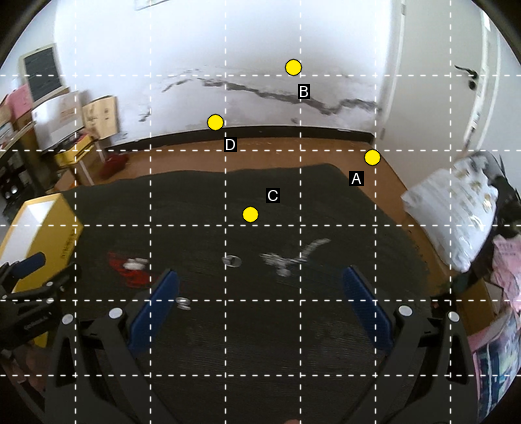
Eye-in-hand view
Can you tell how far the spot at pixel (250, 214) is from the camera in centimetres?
Close to 36.7 cm.

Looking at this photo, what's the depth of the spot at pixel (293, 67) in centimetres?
Roughly 116.7 cm.

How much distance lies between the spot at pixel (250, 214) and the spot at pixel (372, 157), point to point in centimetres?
I'd say 152.4 cm.

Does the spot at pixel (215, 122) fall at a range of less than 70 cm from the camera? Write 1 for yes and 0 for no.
0

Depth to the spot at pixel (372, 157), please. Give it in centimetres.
145.3 cm, roughly.

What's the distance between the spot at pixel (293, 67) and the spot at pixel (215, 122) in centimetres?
Around 75.0 cm.

